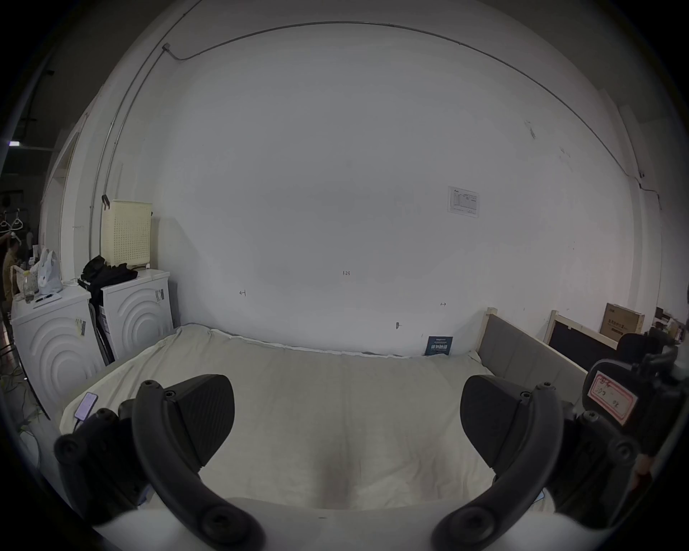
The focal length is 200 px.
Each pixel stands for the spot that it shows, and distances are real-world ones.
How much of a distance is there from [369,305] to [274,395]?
70.3 centimetres

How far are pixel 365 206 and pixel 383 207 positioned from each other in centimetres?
10.0

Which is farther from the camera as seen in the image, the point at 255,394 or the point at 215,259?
the point at 215,259

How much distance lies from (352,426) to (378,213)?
1019 mm

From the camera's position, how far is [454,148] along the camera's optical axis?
39.64 inches

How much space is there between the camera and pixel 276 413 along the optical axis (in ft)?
1.994

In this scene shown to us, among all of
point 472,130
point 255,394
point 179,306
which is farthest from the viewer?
point 179,306

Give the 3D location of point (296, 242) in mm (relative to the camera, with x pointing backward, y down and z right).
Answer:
(-1127, -189, -276)

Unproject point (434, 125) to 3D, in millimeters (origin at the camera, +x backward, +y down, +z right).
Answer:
(-983, -954, 565)

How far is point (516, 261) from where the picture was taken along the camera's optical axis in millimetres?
1094

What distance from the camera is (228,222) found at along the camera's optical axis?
112.3cm

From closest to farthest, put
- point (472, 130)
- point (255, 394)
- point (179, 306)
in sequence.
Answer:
point (255, 394) → point (472, 130) → point (179, 306)

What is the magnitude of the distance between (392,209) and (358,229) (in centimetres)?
22.2

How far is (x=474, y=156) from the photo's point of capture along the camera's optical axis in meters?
1.007

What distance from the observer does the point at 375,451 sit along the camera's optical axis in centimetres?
48.5

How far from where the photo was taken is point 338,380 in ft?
2.850

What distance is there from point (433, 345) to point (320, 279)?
2.724 ft

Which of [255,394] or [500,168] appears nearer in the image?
[255,394]

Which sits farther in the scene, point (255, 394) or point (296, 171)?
point (296, 171)

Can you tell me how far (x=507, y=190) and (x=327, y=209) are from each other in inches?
48.64

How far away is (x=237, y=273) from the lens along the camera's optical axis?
1170 mm

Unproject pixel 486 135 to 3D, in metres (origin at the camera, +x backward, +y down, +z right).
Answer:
(-0.970, -0.978, 0.979)

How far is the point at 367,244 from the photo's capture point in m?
1.118
